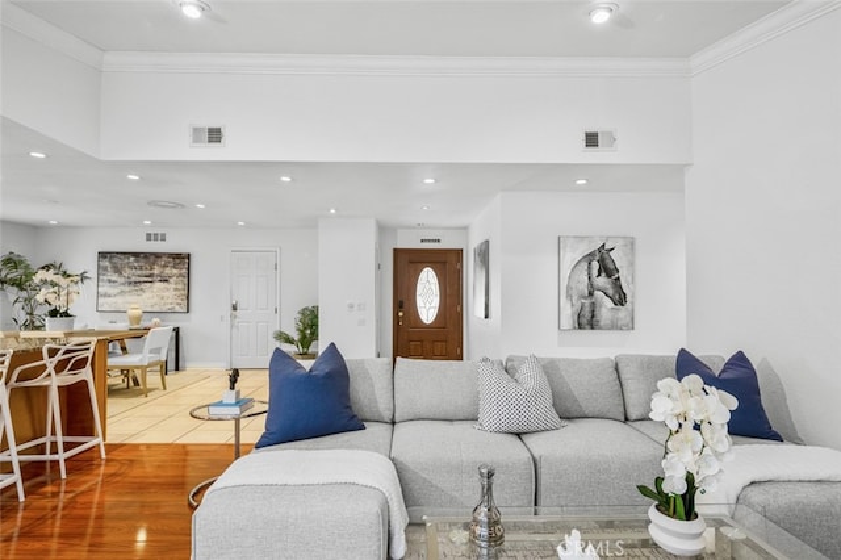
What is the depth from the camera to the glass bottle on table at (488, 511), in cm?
142.9
